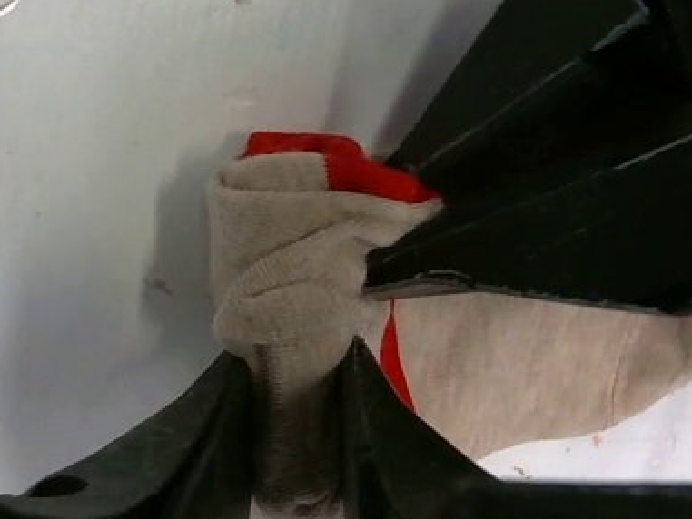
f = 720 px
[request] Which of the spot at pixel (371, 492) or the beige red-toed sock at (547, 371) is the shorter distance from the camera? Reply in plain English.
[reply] The closer one is the spot at pixel (371, 492).
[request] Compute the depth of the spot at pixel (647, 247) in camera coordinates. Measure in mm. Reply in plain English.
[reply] Roughly 97 mm.
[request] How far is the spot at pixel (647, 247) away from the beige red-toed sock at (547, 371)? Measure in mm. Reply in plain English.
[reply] Just about 92 mm.
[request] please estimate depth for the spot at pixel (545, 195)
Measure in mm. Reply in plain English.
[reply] That's 109 mm.
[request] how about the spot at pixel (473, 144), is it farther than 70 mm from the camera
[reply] Yes
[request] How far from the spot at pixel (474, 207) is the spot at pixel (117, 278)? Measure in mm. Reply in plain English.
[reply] I get 72 mm.
